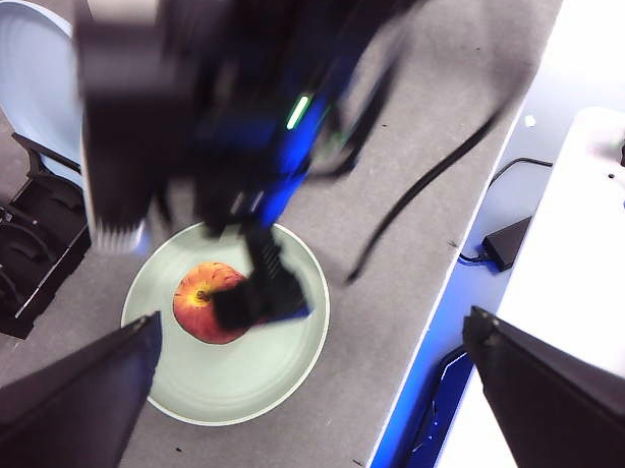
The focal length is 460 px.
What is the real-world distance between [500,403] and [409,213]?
0.380 meters

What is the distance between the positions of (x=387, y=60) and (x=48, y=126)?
39.7cm

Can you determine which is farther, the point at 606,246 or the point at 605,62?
the point at 605,62

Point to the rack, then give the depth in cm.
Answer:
[23,261], 50.0 cm

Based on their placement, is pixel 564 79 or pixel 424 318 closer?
pixel 424 318

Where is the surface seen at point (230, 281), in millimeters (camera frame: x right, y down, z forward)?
(-73, 42, 415)

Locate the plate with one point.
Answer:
(278, 368)

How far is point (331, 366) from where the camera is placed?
96 millimetres

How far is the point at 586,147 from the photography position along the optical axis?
0.476 metres

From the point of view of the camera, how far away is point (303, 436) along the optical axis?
40.2 centimetres

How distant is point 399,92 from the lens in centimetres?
54.3

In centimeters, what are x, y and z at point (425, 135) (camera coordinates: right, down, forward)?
(12.7, -11.0, 51.6)

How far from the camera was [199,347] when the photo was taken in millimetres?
452

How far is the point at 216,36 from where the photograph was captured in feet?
0.539

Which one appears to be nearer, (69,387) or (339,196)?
(69,387)

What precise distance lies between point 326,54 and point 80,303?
425mm

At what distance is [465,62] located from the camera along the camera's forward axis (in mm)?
548

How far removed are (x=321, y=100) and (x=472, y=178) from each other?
33.8 cm

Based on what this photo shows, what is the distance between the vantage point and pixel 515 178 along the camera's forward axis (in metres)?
1.323
